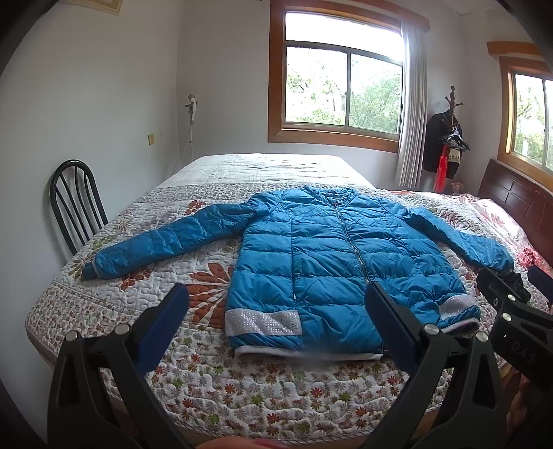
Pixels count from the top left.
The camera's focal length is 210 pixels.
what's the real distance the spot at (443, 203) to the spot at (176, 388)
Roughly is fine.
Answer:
1.03 metres
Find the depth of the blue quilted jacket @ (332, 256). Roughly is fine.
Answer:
It's roughly 0.38 metres from the lens.
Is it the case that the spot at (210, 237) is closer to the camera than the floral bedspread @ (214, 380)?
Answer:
No
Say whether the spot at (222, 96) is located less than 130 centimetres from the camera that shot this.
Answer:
No
